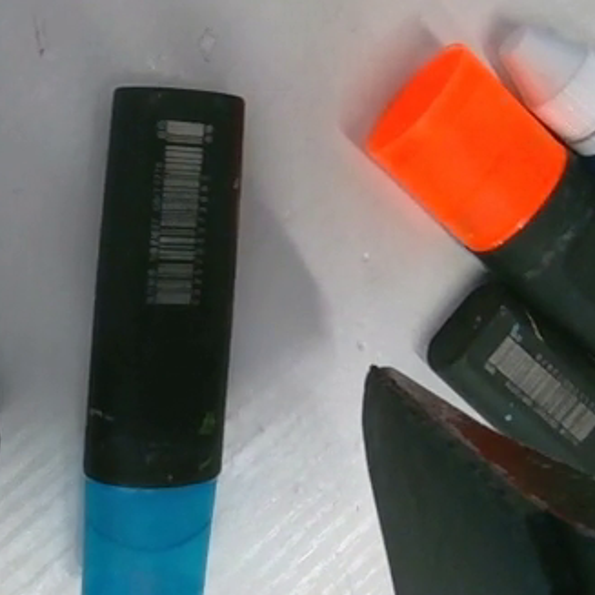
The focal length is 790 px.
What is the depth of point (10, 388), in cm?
15.5
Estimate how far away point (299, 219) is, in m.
0.16
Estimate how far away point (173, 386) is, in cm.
14.7
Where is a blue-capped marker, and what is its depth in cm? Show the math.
Position in the image: (175, 130)
Endpoints: (92, 354), (228, 365)
Size in pixels = sqrt((228 - 92)**2 + (365 - 354)**2) = 136 px
Actual size ~ 2.6 cm
Depth = focal length * actual size / size in pixels = 790 * 2.6 / 136 = 15.1 cm
